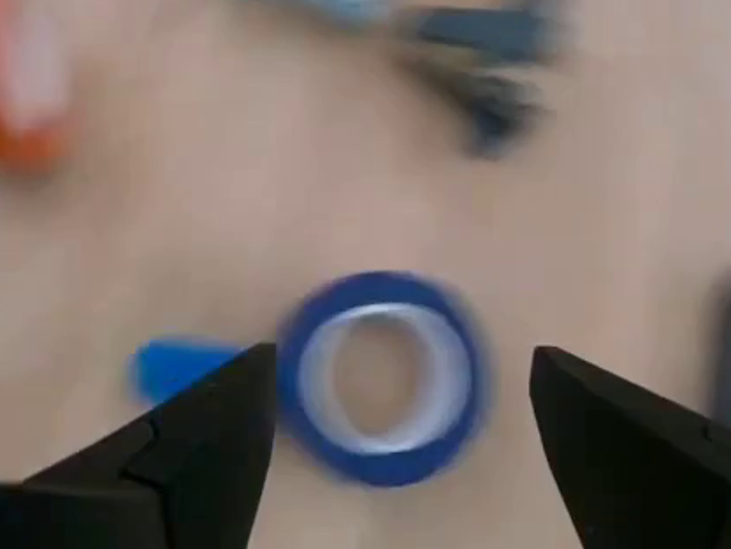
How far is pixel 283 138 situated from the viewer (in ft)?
0.623

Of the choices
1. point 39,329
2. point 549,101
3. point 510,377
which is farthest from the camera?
point 549,101

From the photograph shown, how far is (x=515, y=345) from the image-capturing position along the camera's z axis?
197 mm

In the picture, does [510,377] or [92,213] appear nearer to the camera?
[92,213]

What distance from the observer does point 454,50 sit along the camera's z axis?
179 mm

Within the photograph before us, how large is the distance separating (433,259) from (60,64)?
13.5 centimetres

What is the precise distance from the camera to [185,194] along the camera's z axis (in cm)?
18.0

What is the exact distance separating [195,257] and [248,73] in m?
0.065

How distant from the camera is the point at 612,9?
0.756ft

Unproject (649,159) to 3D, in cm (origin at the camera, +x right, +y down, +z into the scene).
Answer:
(11.1, -4.5, 22.3)

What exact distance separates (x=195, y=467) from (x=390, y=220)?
0.450 feet

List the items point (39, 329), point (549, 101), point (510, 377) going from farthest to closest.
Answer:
point (549, 101) > point (510, 377) > point (39, 329)

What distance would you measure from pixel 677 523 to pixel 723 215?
0.656 feet

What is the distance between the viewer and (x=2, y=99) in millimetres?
129

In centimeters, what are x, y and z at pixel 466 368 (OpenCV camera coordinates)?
(3.0, 2.8, 16.7)

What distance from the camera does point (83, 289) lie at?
0.168 meters

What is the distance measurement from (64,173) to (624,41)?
214 millimetres

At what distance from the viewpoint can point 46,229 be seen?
168 mm

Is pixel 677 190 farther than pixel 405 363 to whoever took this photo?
Yes

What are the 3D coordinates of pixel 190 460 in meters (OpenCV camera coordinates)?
(-0.020, 0.021, 0.065)

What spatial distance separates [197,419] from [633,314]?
182 millimetres

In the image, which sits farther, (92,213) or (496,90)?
(496,90)

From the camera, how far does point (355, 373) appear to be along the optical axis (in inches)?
7.18
